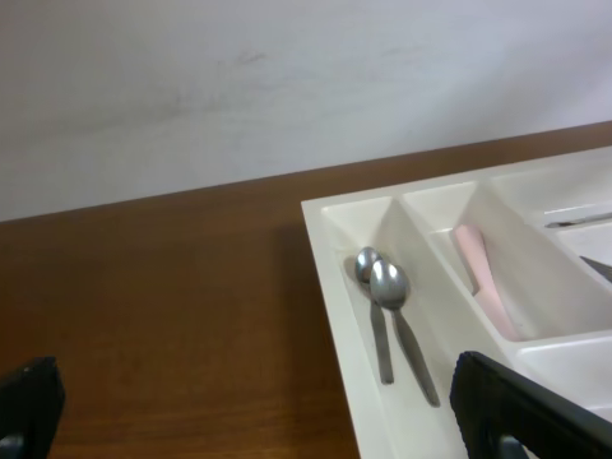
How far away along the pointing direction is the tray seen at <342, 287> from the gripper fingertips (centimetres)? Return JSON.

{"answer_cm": 17.9}

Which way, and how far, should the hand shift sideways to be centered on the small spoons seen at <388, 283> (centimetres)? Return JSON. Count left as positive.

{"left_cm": -10.5}

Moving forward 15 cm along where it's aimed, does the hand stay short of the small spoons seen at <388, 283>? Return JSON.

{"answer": true}

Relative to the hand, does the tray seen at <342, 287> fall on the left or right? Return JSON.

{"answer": "right"}

